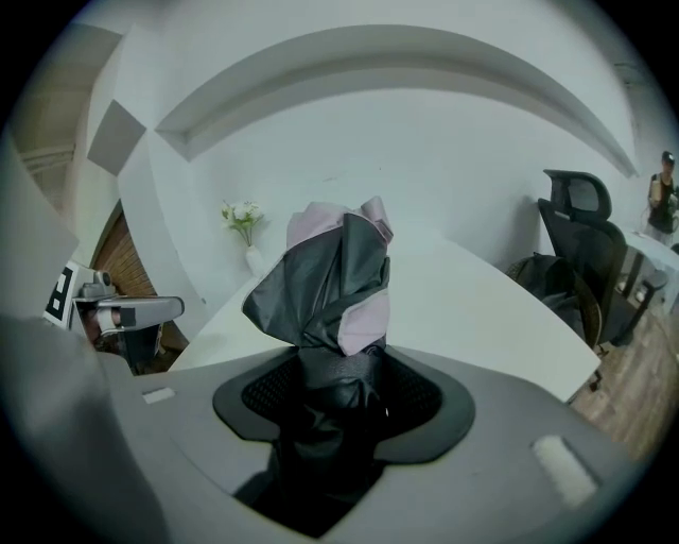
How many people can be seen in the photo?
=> One person
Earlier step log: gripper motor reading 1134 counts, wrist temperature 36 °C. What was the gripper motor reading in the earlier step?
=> 1134 counts
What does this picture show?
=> A fisheye view of a white room where a gripper is at a bundle of black and pale pink material over a white table, with flowers in a vase and an office chair nearby.
In the actual world, the spot located at (330, 282) is how far from point (312, 273), in centimetres? Answer in JSON.
=> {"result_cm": 1.3}
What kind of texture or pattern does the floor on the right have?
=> Wood grain
